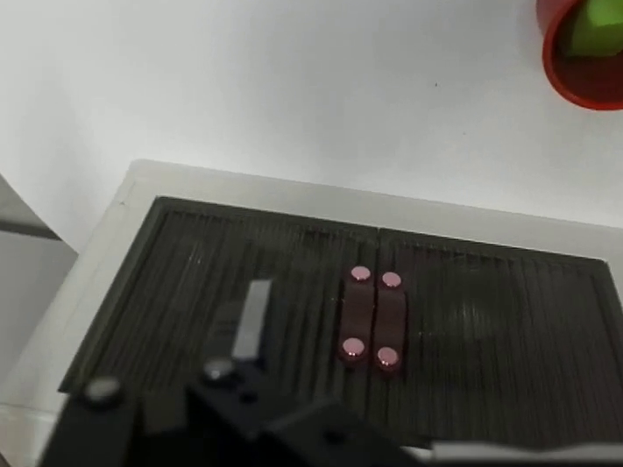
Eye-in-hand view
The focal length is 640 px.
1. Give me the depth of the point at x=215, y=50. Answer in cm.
50.5
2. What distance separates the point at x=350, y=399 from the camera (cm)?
41.9
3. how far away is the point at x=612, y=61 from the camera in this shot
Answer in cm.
40.9
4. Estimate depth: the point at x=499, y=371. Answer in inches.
17.2
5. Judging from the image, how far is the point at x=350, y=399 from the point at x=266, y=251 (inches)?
5.7
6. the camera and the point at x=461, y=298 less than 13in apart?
No
